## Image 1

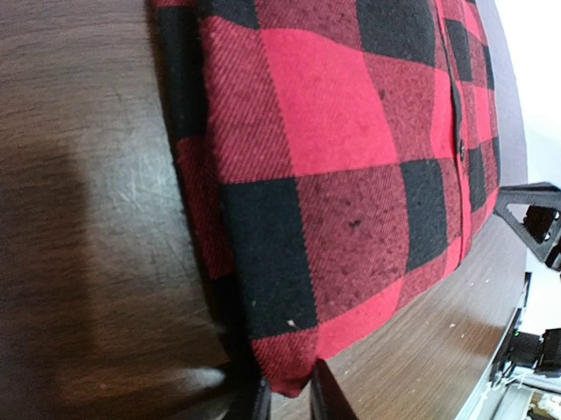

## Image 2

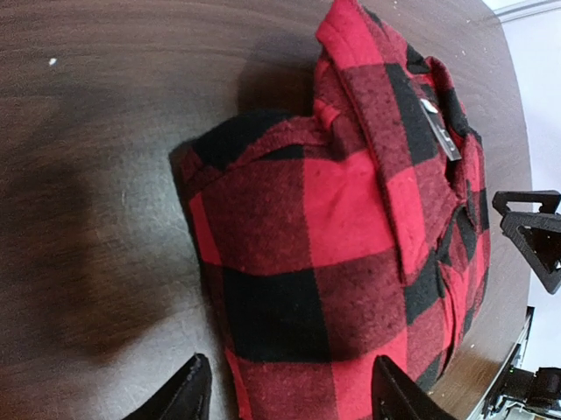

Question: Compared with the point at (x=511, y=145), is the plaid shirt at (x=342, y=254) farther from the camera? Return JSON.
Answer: {"result": false}

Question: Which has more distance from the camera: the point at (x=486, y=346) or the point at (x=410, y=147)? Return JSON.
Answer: {"result": "point at (x=486, y=346)"}

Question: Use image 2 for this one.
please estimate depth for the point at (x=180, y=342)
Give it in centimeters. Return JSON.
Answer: {"result_cm": 11.5}

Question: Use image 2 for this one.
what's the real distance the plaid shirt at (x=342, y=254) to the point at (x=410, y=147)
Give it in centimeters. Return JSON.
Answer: {"result_cm": 5.1}

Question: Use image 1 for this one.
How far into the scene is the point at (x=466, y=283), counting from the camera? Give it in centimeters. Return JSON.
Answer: {"result_cm": 21.6}

